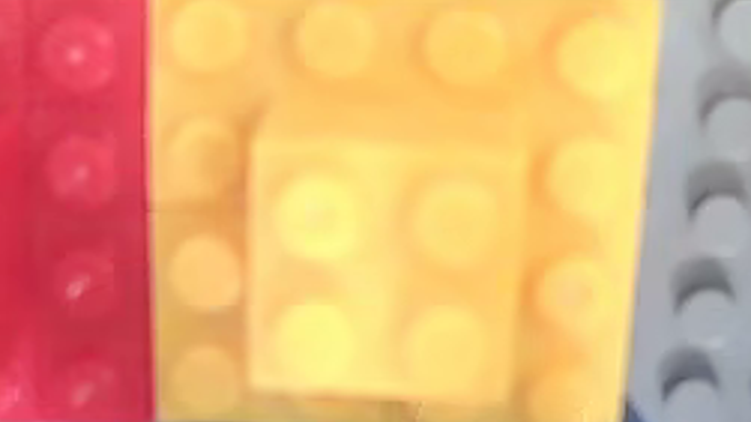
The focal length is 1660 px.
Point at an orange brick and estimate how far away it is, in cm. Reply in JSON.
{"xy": [402, 157], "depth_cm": 9.7}
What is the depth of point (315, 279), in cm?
9.9
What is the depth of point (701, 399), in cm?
13.5
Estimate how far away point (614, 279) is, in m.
0.110
